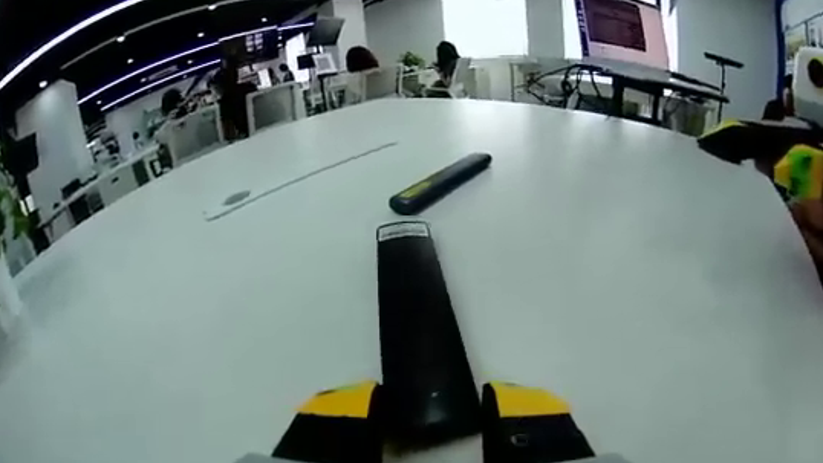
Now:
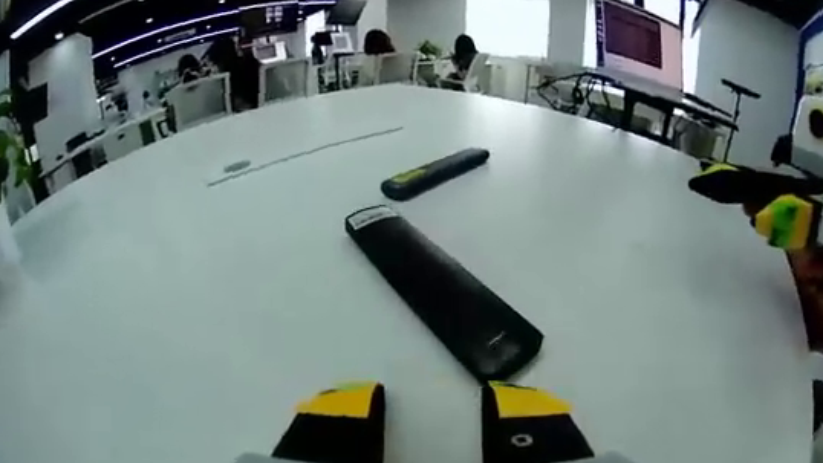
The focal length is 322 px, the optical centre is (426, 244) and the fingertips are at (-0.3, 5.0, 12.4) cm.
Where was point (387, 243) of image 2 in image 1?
[393, 258]
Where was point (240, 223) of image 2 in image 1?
[245, 256]
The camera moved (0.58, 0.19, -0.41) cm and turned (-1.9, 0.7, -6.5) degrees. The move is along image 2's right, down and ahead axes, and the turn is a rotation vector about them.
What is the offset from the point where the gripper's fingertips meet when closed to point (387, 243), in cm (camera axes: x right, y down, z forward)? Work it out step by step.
In image 1: (393, 258)
Lens distortion: small
Without the rotation = (393, 258) rotated by (1.9, -0.7, 6.5) degrees = (388, 243)
Disparity in x = 388 - 387 = 1 px, too small to triangulate
Depth by eye: about 18.9 cm
Right of the camera = (x - centre x) * depth / focal length = (387 - 426) * 18.9 / 322 = -2.3 cm
Down from the camera = (y - centre y) * depth / focal length = (243 - 244) * 18.9 / 322 = -0.1 cm
From the fingertips = (right, down, depth) - fingertips = (-2.3, -0.1, 18.9) - (-0.3, 5.0, 12.4) = (-2.0, -5.1, 6.5) cm
Is that point where the fingertips would close? no
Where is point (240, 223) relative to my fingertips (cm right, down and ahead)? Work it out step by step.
In image 1: (245, 256)
Lens distortion: too large to triangulate
Depth by eye: about 23.7 cm
Right of the camera: about -15.6 cm
Down from the camera: about -1.7 cm
From the fingertips = (right, down, depth) - fingertips = (-15.6, -1.7, 23.7) - (-0.3, 5.0, 12.4) = (-15.3, -6.7, 11.3) cm
Is that point where the fingertips would close? no
